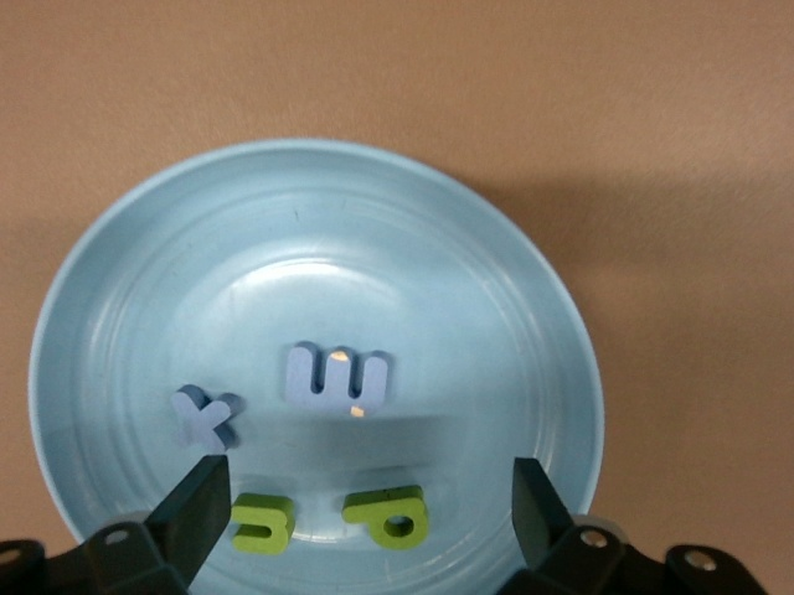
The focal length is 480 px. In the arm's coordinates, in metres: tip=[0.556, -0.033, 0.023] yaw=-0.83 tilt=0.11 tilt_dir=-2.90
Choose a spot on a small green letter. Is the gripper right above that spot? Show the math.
Small green letter: at (392, 513)
Going straight down, the gripper lands at: (377, 450)
Offset right in the image ≈ 0.006 m
Offset up in the image ≈ -0.023 m
Image right, in the arm's axes = (cos(yaw), sin(yaw)) = (cos(-0.83), sin(-0.83)) = (0.675, -0.738)
Image up, in the arm's axes = (-sin(yaw), cos(yaw)) = (0.738, 0.675)
Move = offset right × image right + offset up × image up = 0.006 × (0.675, -0.738) + (-0.023) × (0.738, 0.675) = (-0.013, -0.020) m
New position = tip + move = (0.556, -0.033) + (-0.013, -0.020) = (0.543, -0.053) m
Length of the move = √((-0.013)² + (-0.020)²) = 0.024 m
Lined up (within 0.02 m)? 0.024 ≥ 0.02, so no
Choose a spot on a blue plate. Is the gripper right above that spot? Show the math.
Blue plate: at (257, 248)
Going straight down, the gripper lands at: (377, 450)
Offset right in the image ≈ -0.040 m
Offset up in the image ≈ 0.080 m
Image right, in the arm's axes = (cos(yaw), sin(yaw)) = (cos(-0.83), sin(-0.83)) = (0.675, -0.738)
Image up, in the arm's axes = (-sin(yaw), cos(yaw)) = (0.738, 0.675)
Move = offset right × image right + offset up × image up = -0.040 × (0.675, -0.738) + 0.080 × (0.738, 0.675) = (0.032, 0.084) m
New position = tip + move = (0.556, -0.033) + (0.032, 0.084) = (0.588, 0.051) m
Length of the move = √(0.032² + 0.084²) = 0.090 m
Lined up (within 0.02 m)? 0.090 ≥ 0.02, so no
